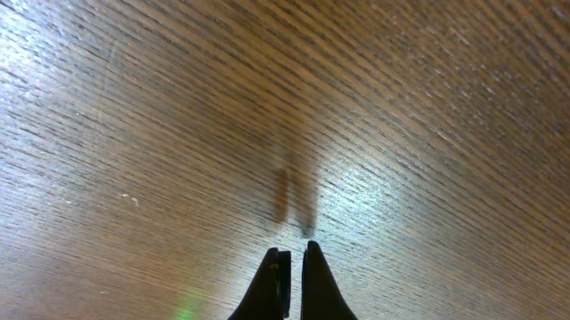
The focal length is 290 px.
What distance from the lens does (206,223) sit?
0.10 meters

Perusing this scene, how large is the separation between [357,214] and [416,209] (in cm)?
1.8

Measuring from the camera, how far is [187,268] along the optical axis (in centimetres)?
11.5

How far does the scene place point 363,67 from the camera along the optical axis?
6.4 cm

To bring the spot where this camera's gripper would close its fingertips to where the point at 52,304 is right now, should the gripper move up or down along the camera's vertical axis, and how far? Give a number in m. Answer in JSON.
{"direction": "down", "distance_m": 0.036}

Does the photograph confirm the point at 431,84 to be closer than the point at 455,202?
Yes

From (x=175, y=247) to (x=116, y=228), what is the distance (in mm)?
22

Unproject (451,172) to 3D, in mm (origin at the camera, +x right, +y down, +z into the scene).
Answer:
(47, 3, 81)

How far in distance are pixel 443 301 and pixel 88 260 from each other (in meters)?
0.15

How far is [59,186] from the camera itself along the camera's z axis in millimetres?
90

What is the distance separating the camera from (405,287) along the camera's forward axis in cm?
11.8

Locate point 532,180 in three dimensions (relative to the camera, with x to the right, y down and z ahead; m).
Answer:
(0.071, 0.006, 0.082)

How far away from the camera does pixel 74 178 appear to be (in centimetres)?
8.8

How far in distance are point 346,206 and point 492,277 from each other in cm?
7.3

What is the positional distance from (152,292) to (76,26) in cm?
11.1

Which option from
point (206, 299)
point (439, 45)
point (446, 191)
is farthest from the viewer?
point (206, 299)

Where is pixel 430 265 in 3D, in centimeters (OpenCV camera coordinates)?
(5.5, 4.0, 10.8)

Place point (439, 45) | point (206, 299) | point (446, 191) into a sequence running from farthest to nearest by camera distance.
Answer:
point (206, 299), point (446, 191), point (439, 45)

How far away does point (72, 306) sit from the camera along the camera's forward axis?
13.8 cm

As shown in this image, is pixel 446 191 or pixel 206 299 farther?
pixel 206 299

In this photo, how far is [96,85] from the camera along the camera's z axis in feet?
0.23

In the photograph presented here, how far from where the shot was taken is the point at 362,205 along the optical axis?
0.09 metres

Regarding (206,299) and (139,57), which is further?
(206,299)

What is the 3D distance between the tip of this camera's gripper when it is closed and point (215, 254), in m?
0.03

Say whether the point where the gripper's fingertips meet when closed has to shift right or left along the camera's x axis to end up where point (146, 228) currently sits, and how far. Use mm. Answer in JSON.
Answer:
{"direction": "left", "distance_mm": 48}

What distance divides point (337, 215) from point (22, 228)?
0.11 m

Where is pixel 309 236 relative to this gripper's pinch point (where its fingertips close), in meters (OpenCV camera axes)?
(0.009, -0.008, 0.005)
